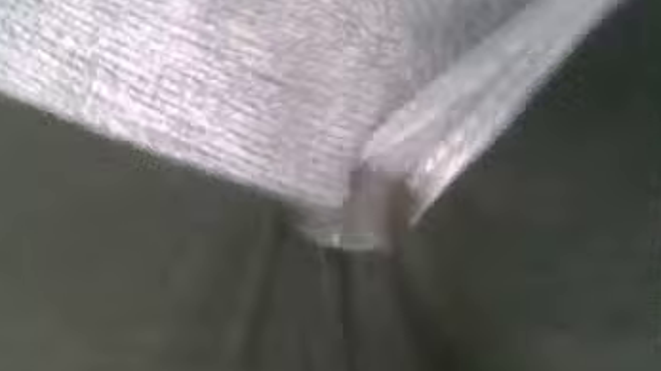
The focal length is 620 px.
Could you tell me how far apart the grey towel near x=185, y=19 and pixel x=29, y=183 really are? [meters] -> Best guess: 0.051 m.
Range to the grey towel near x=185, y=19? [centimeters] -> About 10.6 cm.
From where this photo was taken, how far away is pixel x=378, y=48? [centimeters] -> Estimated at 11.2 cm.
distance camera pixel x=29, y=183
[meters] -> Estimated at 0.125 m.
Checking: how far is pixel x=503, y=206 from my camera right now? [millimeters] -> Looks like 131 mm.
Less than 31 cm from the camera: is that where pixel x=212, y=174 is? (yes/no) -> Yes
